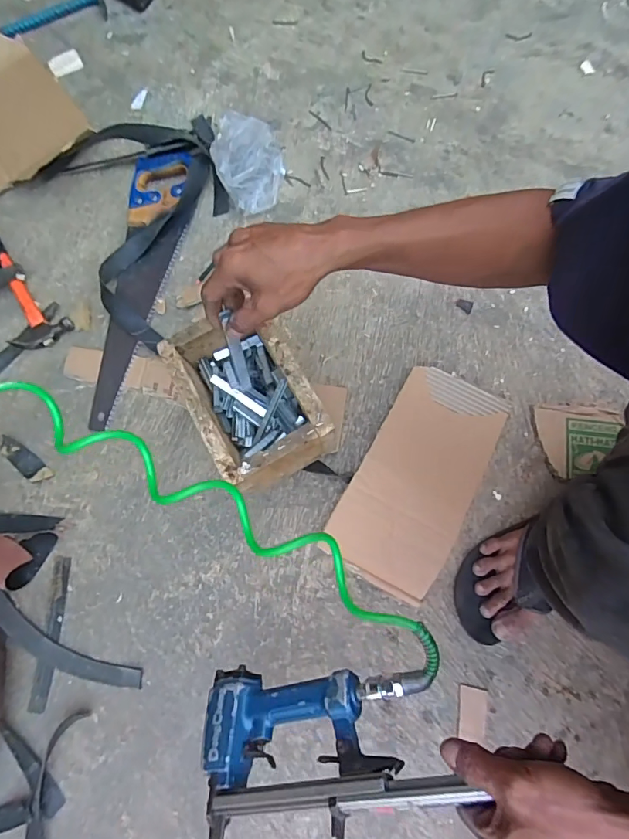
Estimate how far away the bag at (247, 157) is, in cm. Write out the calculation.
Edges: (225, 114), (272, 207)
Real size ≈ 17.7 cm
Size in pixels = √((272 − 225)² + (207 − 114)²) = 104 px
Focal length ≈ 450 px
Distance from the camera = focal length × real size / size in pixels = 450 × 17.7 / 104 = 76.6 cm
